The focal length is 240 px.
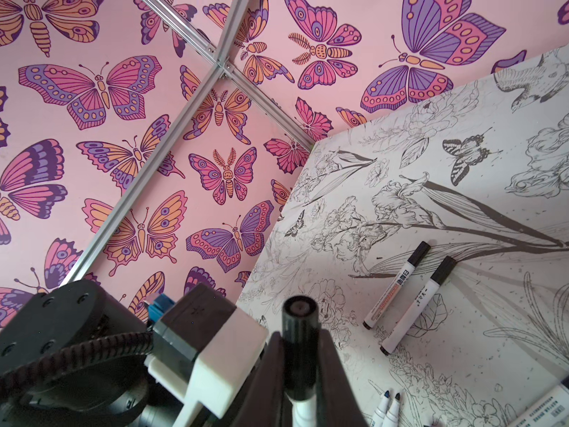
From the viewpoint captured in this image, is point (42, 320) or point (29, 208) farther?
point (29, 208)

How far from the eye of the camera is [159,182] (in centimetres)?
70.2

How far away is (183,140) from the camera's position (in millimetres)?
722

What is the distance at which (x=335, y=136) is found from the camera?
0.731 metres

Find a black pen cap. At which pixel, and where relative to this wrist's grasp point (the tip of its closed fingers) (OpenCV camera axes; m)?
(300, 333), offset (-0.001, -0.012, -0.016)

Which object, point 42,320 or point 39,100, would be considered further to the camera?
point 39,100

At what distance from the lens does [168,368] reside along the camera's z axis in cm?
12.0

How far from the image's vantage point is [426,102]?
0.464 metres

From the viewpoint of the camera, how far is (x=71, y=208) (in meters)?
0.628

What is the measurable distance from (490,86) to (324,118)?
44.0 centimetres

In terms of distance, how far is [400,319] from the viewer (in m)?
0.305

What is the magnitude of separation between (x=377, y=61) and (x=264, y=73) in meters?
0.351

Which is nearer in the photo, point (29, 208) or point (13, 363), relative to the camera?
point (13, 363)

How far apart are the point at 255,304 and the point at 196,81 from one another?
62.5cm

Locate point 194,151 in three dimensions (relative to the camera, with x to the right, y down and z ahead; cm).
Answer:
(-26.8, -17.5, 73.8)

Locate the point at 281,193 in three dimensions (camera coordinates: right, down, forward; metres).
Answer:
(-0.008, -0.067, 0.862)

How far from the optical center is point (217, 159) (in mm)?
766

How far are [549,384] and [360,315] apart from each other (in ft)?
0.663
